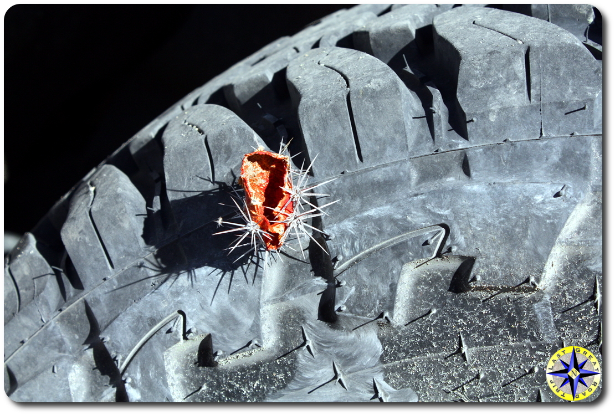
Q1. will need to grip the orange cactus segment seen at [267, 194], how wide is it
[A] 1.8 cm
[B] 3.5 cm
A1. A

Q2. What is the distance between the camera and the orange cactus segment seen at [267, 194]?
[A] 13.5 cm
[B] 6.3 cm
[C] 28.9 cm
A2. C

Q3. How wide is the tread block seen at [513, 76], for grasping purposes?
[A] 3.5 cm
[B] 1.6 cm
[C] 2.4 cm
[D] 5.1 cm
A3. D

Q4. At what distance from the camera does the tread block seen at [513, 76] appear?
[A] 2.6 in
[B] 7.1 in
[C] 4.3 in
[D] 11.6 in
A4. D

